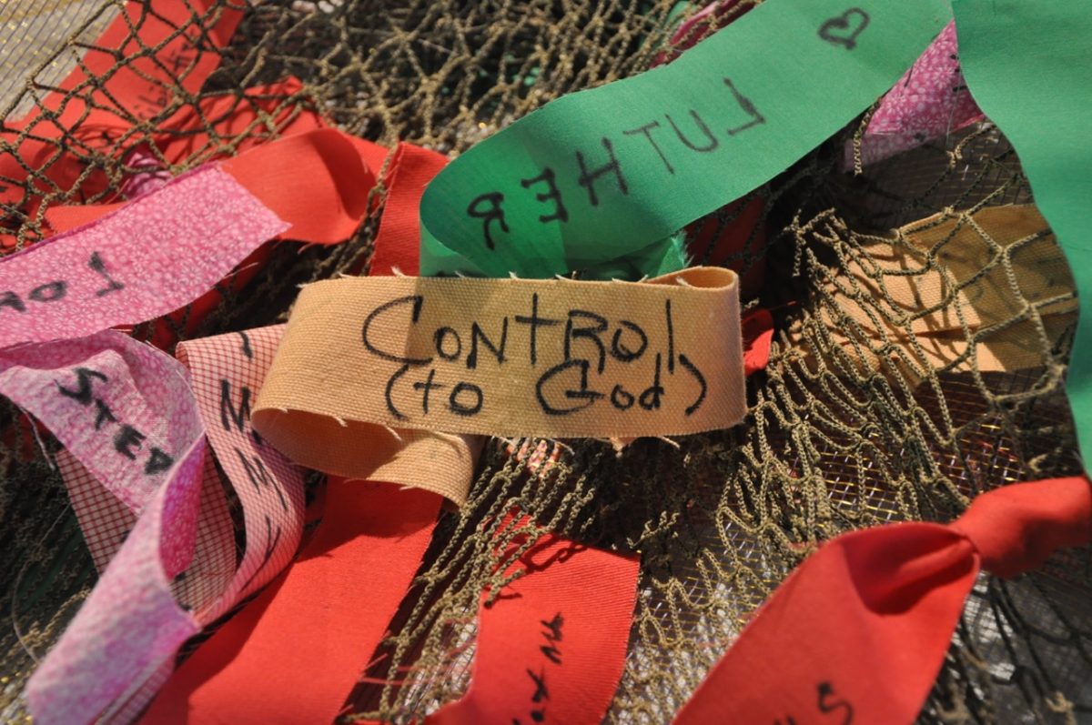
width of the tan ribbon loop at column 502, row 364	4 centimeters.
real length of the tan ribbon loop at column 502, row 364	13 centimeters.
